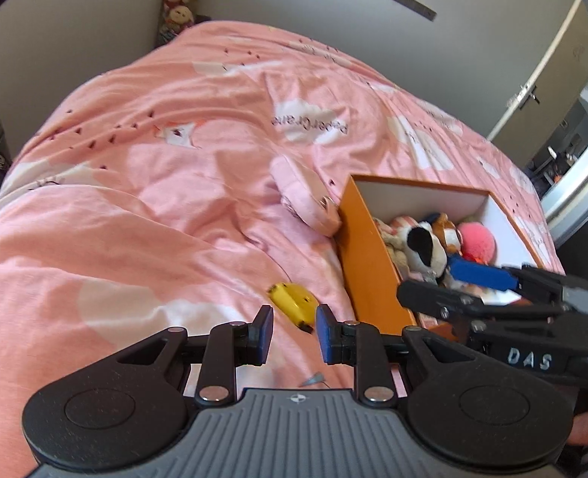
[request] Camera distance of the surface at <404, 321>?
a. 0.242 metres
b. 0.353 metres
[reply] a
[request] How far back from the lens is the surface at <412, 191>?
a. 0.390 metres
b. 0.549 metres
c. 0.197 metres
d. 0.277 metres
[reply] a
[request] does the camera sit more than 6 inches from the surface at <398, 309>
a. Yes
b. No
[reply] a
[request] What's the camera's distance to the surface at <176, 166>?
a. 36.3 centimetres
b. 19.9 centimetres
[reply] a
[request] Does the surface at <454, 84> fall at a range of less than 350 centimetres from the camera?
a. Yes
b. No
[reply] a
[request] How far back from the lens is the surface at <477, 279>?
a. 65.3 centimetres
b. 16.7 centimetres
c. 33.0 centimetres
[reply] b
